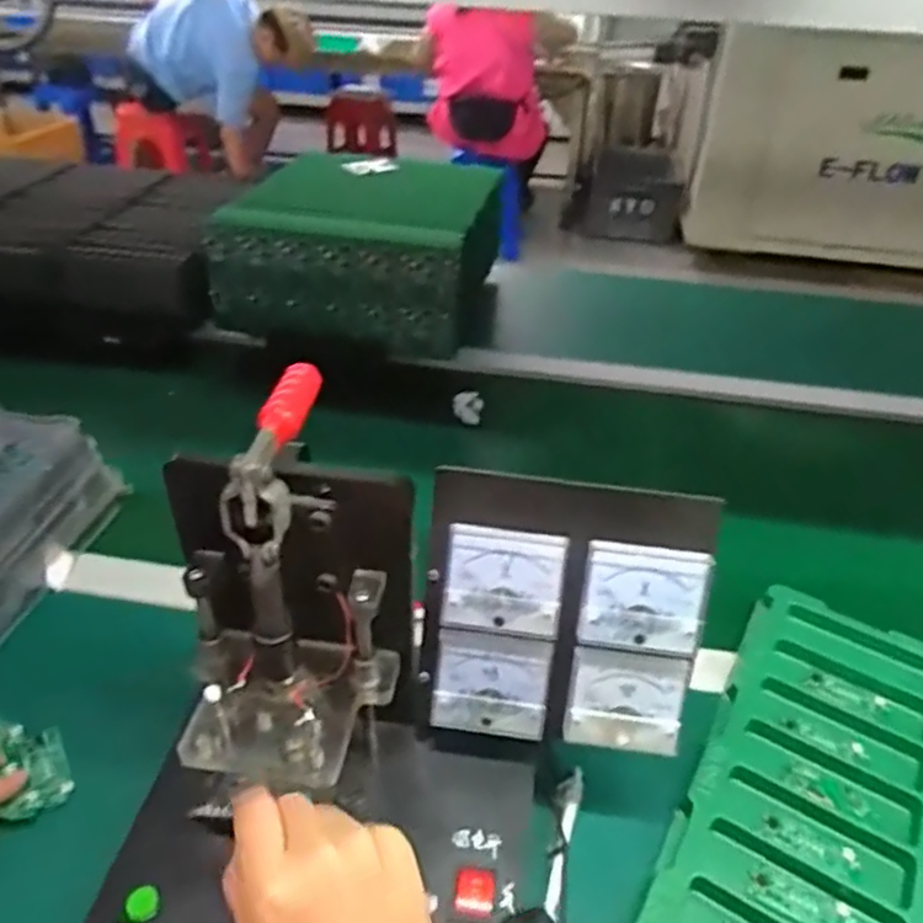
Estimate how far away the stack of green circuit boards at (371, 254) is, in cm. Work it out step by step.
Edges: (204, 250), (498, 250)
Actual span: about 39.1 cm
Span in pixels = 498 - 204 = 294 px
Focal length: about 750 px
Distance from the camera = focal length * actual span / span in pixels = 750 * 39.1 / 294 = 99.7 cm
